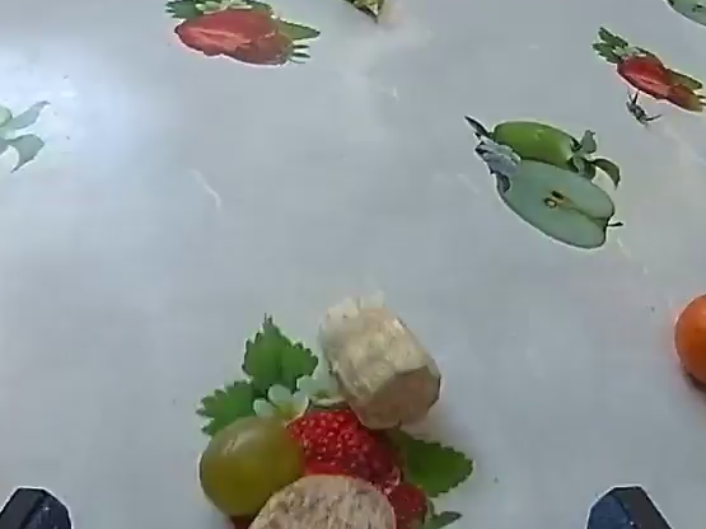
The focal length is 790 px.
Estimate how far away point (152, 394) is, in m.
0.198
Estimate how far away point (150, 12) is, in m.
0.286
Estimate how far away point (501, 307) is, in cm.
24.7
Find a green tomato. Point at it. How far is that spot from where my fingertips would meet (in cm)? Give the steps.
Where the fingertips would meet: pixel (325, 491), depth ≈ 13.1 cm
Green tomato: pixel (249, 460), depth ≈ 17.5 cm
Ahead = object depth - fingertip depth = 17.5 - 13.1 = 4.4 cm
Right of the fingertips ≈ -1.7 cm
Down from the fingertips ≈ 0.5 cm
Total distance = √(ahead² + right² + down²) = √(4.4² + (-1.7)² + 0.5²) = 4.7 cm
